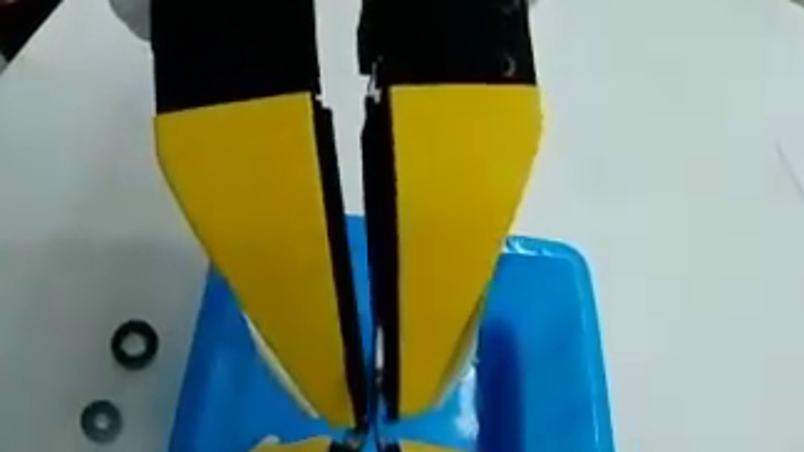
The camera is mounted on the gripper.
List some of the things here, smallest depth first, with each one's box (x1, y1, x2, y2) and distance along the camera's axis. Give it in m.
- black rubber ring: [79, 400, 124, 445], 0.162 m
- black rubber ring: [112, 320, 159, 370], 0.183 m

